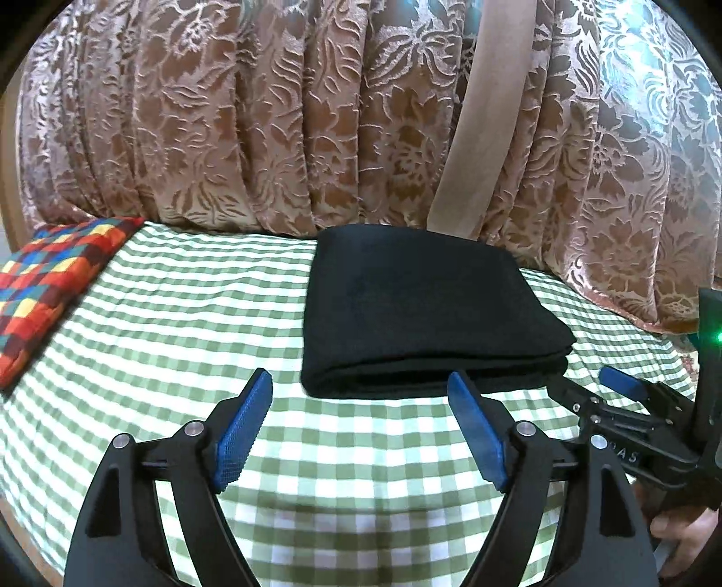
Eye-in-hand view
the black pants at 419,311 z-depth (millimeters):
254
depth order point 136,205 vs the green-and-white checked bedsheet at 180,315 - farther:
point 136,205
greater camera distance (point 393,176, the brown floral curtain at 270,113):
point 393,176
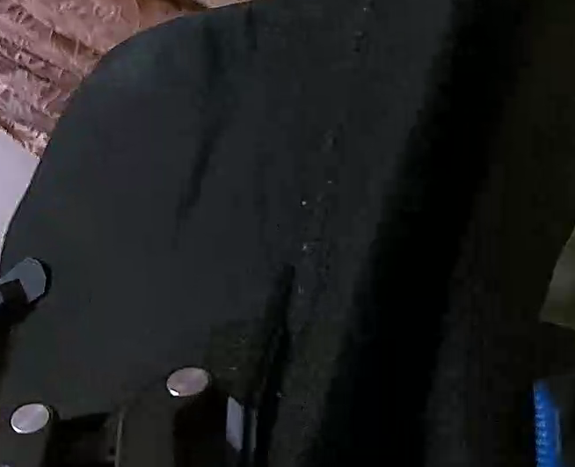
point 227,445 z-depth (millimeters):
88
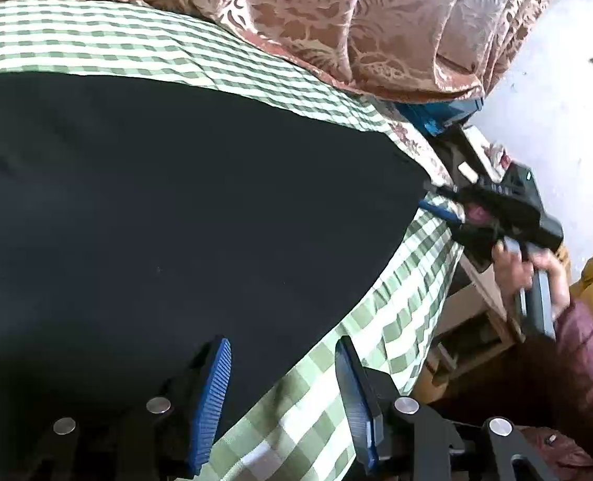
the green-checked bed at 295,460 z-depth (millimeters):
122
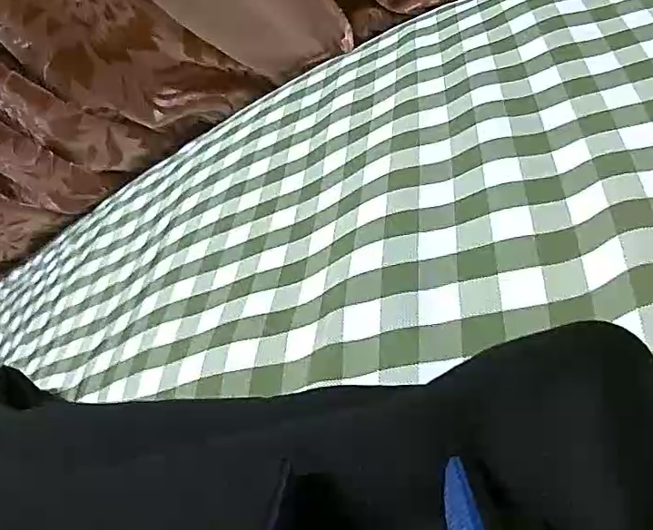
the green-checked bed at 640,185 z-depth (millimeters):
165
